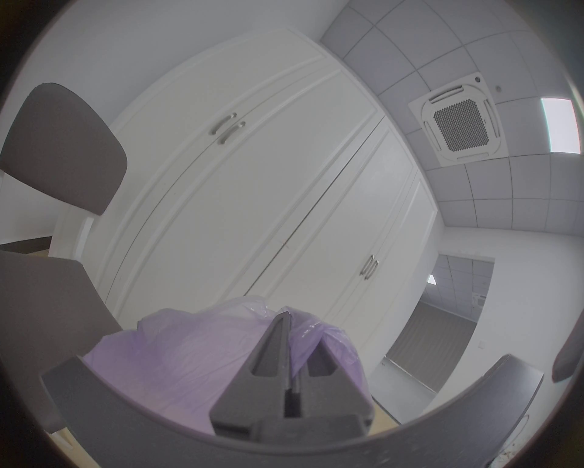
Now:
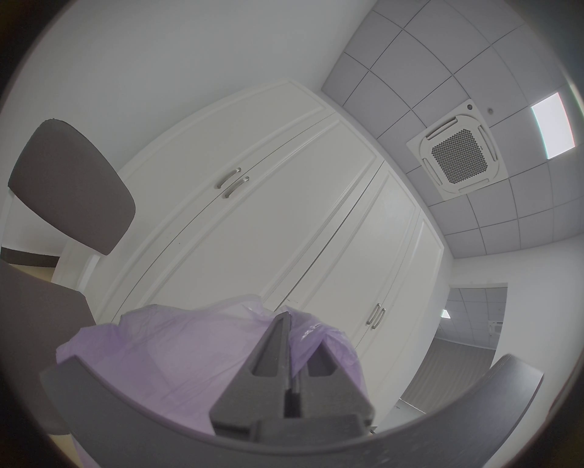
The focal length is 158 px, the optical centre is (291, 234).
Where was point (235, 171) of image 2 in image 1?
[230, 116]
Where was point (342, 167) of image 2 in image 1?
[342, 117]
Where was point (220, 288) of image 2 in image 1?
[218, 236]
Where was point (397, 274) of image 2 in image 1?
[390, 229]
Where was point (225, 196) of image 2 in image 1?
[221, 142]
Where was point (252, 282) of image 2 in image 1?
[250, 229]
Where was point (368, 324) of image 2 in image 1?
[361, 275]
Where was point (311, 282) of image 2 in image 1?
[308, 229]
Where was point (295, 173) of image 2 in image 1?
[293, 120]
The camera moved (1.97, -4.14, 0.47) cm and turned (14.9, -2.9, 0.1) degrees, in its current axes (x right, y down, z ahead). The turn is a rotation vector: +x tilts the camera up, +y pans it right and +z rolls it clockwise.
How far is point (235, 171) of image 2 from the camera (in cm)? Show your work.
Match in image 1: (230, 116)
Lens distortion: too large to triangulate
Depth ≈ 51.9 cm
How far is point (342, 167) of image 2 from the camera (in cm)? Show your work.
Match in image 1: (342, 117)
Lens distortion: too large to triangulate
Depth ≈ 67.3 cm
